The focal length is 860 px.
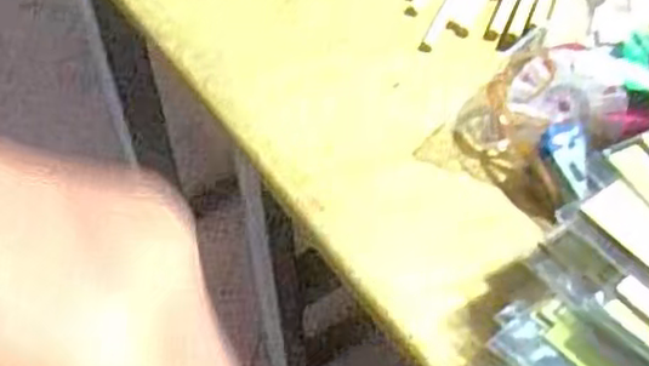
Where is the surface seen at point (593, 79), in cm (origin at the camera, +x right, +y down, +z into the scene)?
(9.2, -3.5, 29.1)

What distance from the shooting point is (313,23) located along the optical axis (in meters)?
0.344

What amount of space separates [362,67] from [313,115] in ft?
0.101

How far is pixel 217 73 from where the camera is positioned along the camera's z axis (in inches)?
12.79

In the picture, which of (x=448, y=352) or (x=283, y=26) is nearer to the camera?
(x=448, y=352)

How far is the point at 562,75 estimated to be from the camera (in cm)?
29.2

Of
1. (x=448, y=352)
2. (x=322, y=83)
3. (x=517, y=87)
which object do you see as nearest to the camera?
(x=448, y=352)

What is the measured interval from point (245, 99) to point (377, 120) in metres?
0.049

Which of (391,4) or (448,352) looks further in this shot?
(391,4)

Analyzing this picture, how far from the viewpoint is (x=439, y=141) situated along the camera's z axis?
306 millimetres

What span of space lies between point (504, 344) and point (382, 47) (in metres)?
0.149

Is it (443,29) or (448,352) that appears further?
(443,29)

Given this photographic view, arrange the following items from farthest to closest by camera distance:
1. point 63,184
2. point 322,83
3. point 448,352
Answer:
point 322,83 > point 448,352 > point 63,184

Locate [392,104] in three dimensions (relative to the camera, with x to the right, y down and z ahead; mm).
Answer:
(25, -29, 317)

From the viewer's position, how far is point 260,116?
1.032 ft

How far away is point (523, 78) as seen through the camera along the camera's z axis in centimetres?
29.4

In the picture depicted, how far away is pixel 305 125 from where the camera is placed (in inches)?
12.26

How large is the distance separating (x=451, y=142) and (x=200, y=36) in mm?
108

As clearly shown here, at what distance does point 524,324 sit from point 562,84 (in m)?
0.102

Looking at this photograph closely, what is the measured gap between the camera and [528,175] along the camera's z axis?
287mm

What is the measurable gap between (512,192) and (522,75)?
0.132 ft

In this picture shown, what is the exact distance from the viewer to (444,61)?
33.2 cm

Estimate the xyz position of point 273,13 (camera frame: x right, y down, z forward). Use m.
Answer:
(-0.020, -0.067, 0.348)
